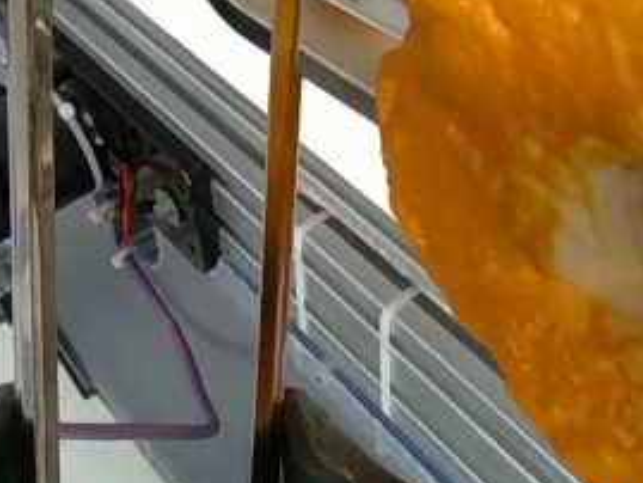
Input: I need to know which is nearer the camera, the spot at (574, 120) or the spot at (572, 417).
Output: The spot at (574, 120).
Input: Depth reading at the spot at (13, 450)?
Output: 12.4 centimetres.
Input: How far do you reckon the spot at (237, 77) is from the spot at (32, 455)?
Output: 21.6 centimetres.
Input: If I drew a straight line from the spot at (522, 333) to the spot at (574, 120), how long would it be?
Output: 4.2 centimetres.
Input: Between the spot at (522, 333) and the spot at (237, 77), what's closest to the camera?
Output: The spot at (522, 333).
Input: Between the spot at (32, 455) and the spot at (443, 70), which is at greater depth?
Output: The spot at (443, 70).
